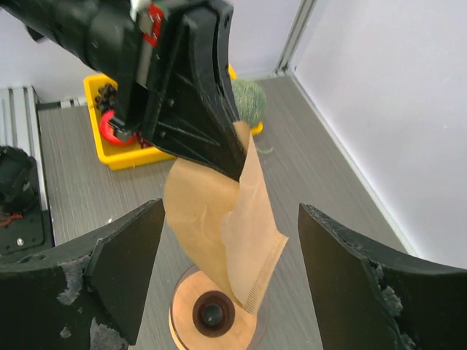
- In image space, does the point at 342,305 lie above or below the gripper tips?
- In the 2D image, the point at 342,305 is below the gripper tips.
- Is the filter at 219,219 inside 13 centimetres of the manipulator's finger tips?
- Yes.
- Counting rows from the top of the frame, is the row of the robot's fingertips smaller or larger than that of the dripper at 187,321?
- The row number is smaller for the robot's fingertips.
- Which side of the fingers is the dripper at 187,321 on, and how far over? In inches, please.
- Around 2.3 inches left.
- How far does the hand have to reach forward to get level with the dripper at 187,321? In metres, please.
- It's 0.009 metres.
